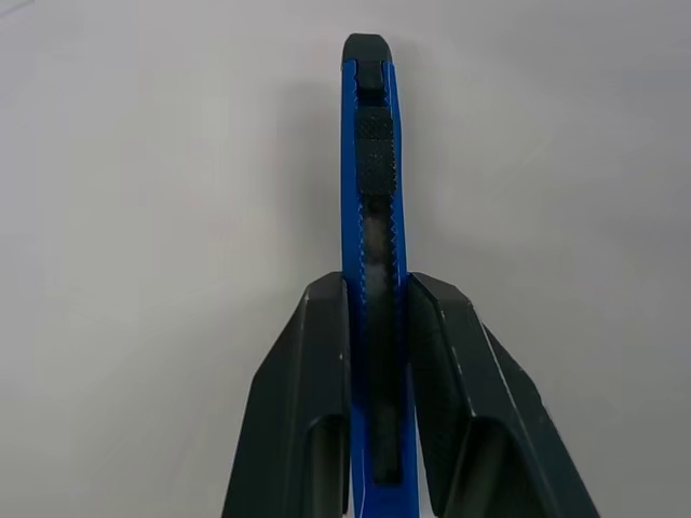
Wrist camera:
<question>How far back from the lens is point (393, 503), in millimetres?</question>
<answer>about 83 millimetres</answer>
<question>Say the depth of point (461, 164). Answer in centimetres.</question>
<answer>about 12.2 centimetres</answer>
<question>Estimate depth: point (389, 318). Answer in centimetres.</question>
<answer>about 8.8 centimetres</answer>
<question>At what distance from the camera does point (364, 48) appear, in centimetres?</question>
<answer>about 11.0 centimetres</answer>
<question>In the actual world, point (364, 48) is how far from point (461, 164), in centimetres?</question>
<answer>about 4.2 centimetres</answer>
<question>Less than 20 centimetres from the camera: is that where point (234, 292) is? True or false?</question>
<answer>true</answer>
